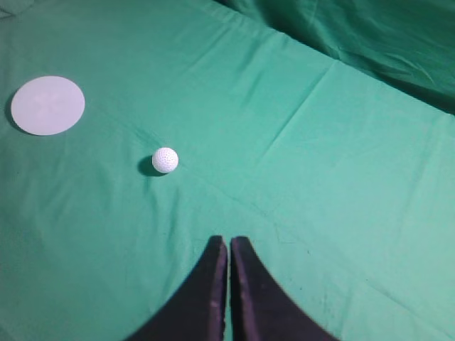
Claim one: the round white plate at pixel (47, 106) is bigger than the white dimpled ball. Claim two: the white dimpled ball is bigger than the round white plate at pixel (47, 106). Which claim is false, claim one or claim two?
claim two
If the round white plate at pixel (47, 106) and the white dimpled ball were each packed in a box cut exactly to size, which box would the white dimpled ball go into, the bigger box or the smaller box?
the smaller box
